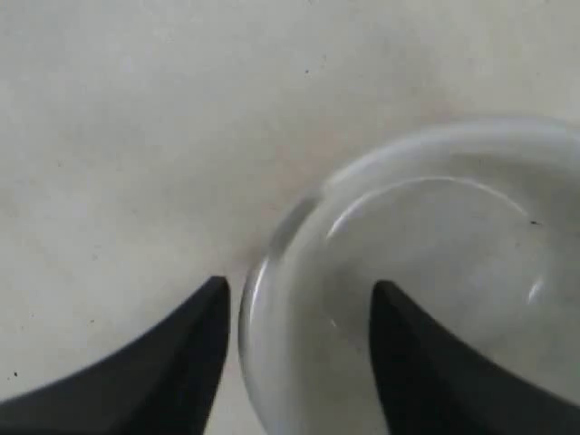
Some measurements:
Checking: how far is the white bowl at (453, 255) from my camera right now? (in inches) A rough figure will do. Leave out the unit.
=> 7
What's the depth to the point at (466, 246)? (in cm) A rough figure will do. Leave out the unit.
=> 18
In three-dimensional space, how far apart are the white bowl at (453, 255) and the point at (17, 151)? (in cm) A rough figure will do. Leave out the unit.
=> 17
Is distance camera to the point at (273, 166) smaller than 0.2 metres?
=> Yes.
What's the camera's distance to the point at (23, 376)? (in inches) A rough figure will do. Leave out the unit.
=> 7
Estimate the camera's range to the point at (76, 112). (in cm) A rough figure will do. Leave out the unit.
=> 16
